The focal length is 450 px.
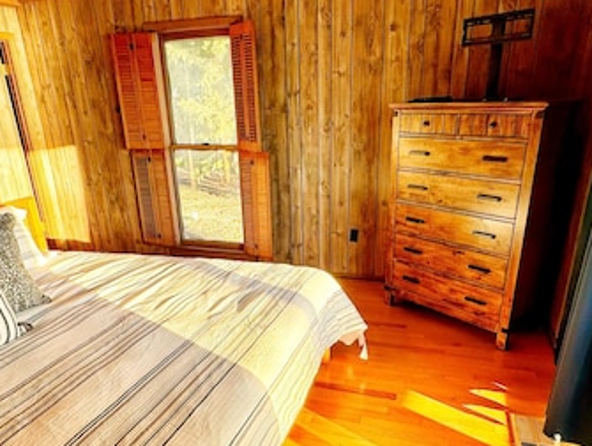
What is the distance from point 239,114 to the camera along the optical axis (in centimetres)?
367

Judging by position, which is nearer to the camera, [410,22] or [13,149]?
[13,149]

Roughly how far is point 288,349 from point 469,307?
1.55 metres

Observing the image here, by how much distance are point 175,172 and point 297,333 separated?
2796mm

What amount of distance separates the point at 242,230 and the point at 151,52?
5.22ft

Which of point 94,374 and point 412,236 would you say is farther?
point 412,236

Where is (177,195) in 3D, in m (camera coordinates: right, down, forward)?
(-1.09, -0.22, 4.17)

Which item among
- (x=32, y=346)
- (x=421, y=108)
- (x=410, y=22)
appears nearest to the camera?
(x=32, y=346)

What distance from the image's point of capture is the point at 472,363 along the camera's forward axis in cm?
243

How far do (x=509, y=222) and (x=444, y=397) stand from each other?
1.02 meters

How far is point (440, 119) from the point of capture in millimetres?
2668

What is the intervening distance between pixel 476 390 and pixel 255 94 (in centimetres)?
260

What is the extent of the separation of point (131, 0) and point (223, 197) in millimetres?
1708

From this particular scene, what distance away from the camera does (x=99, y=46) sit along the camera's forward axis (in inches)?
159

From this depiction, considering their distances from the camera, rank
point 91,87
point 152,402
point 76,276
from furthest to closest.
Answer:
1. point 91,87
2. point 76,276
3. point 152,402

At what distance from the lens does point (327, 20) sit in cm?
345

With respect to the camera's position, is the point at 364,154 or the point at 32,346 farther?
the point at 364,154

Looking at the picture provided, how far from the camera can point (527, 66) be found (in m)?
3.09

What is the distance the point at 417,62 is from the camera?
3322 mm

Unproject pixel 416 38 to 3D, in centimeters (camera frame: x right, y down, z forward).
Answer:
(83, -125, 330)

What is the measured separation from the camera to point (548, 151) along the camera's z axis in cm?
241

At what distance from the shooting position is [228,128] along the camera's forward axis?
3887 mm

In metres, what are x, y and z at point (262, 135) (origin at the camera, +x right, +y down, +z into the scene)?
(-0.28, -0.68, 3.75)
